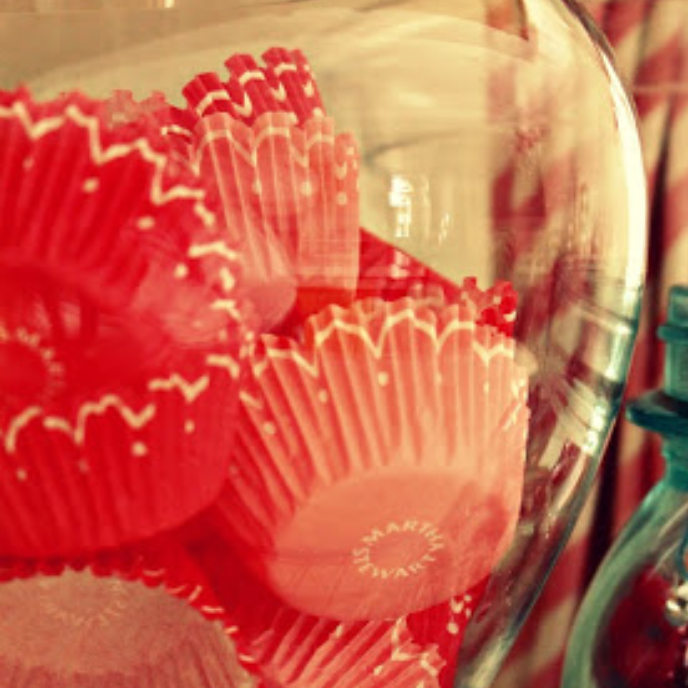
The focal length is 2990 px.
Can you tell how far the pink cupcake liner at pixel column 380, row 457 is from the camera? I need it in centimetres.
Measured from the camera, the pink cupcake liner at pixel column 380, row 457 is 43.4cm away.

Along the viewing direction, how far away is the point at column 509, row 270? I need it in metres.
From the viewpoint of this photo, the point at column 509, row 270 is 0.459m away.

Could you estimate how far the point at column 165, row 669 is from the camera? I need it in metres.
The depth of the point at column 165, row 669 is 0.436m.

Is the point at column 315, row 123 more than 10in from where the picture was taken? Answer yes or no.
Yes.

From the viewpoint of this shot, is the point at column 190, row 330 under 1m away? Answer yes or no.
Yes.

